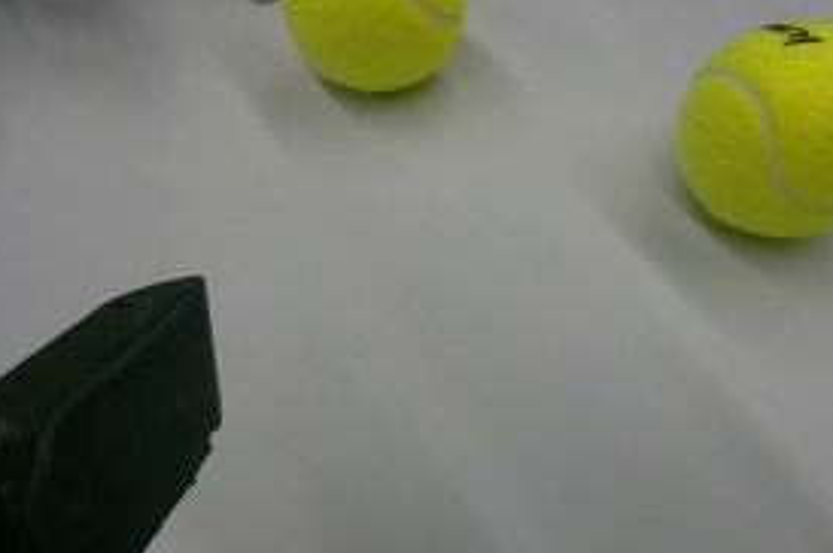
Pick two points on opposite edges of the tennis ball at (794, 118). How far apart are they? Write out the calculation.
Physical size: about 6.1 cm
Edge pixels: (794, 22), (794, 235)
Size in pixels = 235 - 22 = 213 px
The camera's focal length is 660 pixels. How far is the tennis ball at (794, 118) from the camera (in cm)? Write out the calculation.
Distance from the camera = focal length * physical size / size in pixels = 660 * 6.1 / 213 = 18.9 cm
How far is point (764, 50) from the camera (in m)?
0.19
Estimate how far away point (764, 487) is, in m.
0.17
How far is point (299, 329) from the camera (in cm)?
18.8
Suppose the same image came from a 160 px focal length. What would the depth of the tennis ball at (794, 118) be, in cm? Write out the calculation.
Distance from the camera = focal length * physical size / size in pixels = 160 * 6.1 / 213 = 4.6 cm
